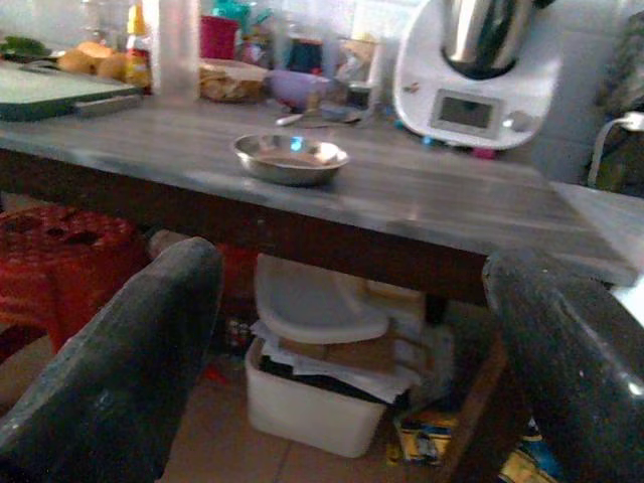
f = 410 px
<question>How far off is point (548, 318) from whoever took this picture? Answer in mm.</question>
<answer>Somewhere near 72 mm.</answer>
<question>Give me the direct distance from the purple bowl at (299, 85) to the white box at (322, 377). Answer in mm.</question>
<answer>Roughly 573 mm.</answer>
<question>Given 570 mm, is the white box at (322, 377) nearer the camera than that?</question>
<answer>No.</answer>
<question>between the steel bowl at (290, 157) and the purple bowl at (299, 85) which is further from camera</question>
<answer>The purple bowl is further.</answer>
